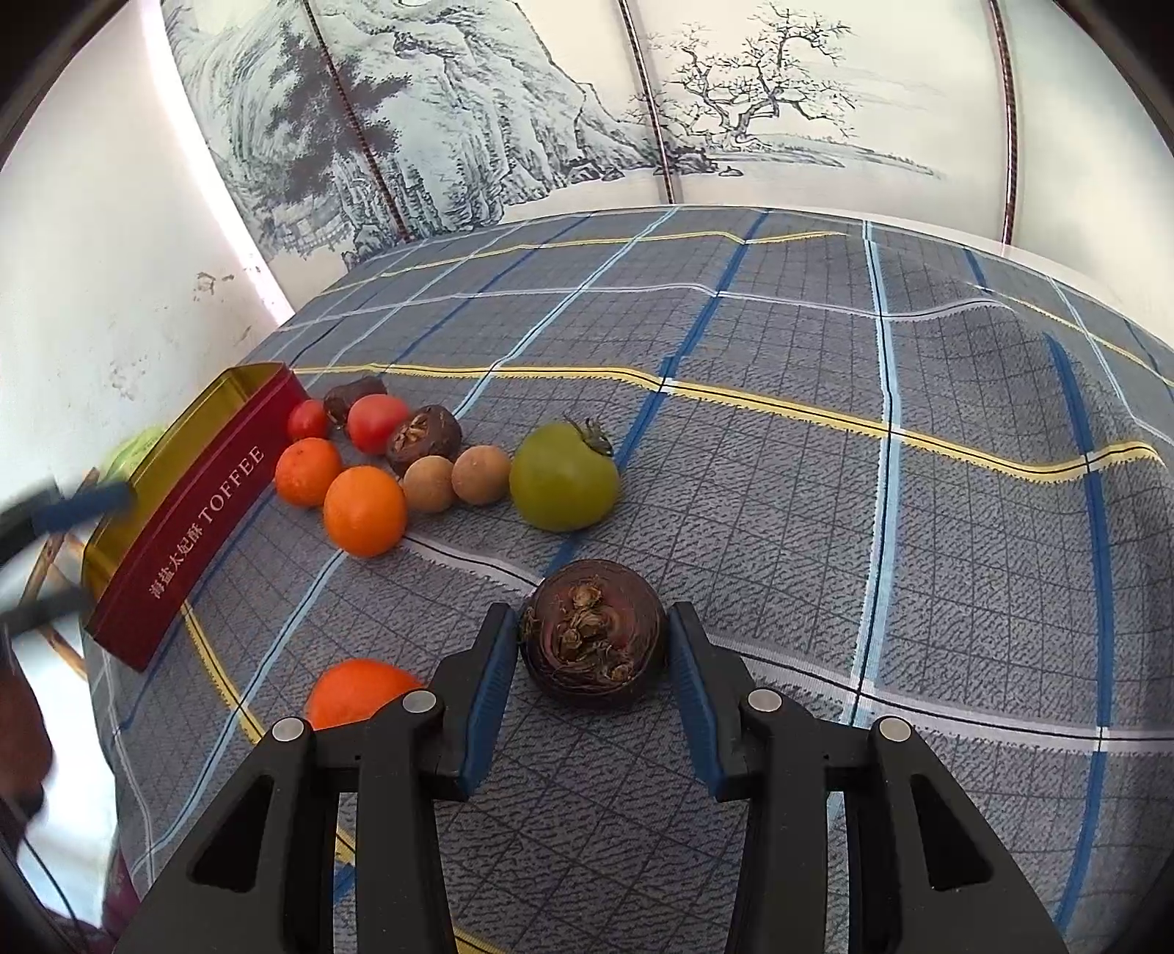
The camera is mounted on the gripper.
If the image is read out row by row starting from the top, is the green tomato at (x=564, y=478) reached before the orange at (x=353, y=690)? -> yes
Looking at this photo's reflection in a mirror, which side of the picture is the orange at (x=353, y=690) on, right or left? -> right
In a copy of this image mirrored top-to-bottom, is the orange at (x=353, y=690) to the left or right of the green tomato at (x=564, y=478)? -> left
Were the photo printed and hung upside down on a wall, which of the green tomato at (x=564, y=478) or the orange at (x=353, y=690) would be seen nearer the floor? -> the green tomato
